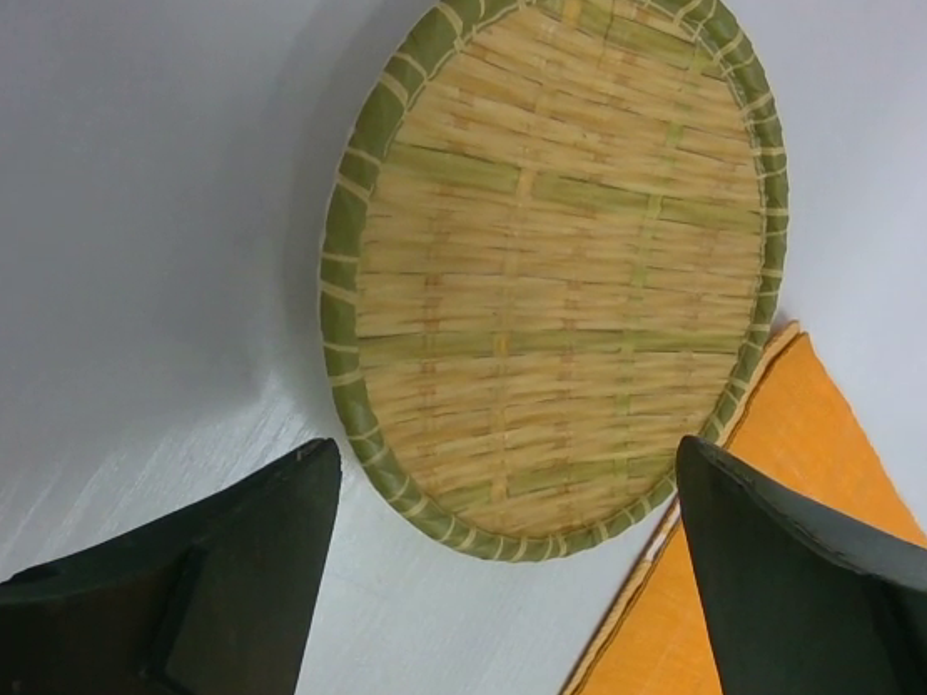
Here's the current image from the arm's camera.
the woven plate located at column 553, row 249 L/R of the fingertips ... Right.
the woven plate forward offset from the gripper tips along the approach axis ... 7.4 centimetres.
